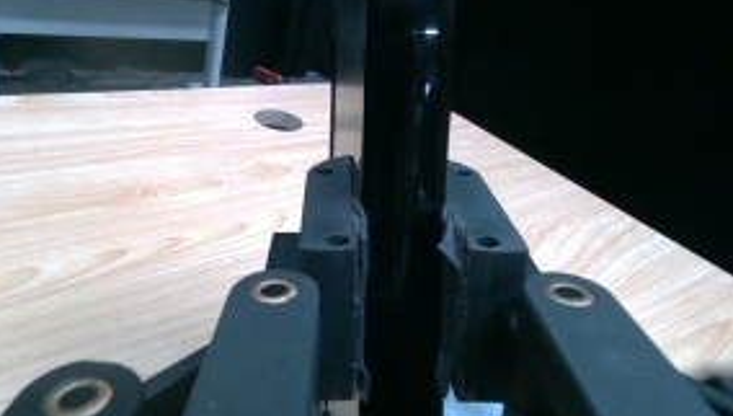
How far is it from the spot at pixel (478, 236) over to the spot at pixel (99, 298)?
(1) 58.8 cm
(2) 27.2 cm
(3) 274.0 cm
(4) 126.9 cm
2
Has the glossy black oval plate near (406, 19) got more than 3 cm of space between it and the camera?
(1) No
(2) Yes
2
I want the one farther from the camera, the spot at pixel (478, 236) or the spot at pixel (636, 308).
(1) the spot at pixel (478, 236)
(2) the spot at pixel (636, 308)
2
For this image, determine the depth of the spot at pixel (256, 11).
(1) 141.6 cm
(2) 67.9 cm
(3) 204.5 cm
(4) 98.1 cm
3
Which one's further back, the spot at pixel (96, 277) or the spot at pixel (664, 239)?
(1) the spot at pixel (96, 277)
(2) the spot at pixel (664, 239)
2
